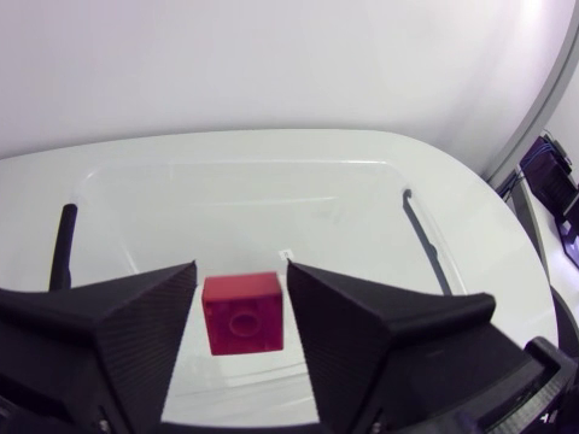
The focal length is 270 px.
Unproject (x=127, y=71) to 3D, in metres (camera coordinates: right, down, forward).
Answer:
(-0.241, -0.223, 0.320)

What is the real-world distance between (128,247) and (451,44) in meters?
0.78

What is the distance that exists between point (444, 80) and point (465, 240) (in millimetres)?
430

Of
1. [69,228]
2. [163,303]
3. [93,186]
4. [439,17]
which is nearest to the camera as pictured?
[163,303]

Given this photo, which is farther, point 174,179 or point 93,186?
point 174,179

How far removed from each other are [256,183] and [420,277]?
1.120 ft

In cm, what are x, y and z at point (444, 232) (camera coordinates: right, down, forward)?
(32.2, 3.6, 50.0)

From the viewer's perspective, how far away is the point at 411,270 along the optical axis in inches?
16.41

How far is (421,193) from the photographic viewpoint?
55.0cm

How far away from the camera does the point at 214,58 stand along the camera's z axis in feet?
1.21

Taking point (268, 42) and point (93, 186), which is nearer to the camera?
point (93, 186)

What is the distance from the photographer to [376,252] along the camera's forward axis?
41.8 cm

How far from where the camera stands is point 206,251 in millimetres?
302

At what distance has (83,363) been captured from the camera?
0.03m

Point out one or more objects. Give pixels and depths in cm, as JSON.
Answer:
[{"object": "container", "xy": [423, 235], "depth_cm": 22.8}]

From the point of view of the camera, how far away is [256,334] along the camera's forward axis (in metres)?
0.10

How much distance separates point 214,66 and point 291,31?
0.467 ft

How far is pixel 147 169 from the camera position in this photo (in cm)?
17.2
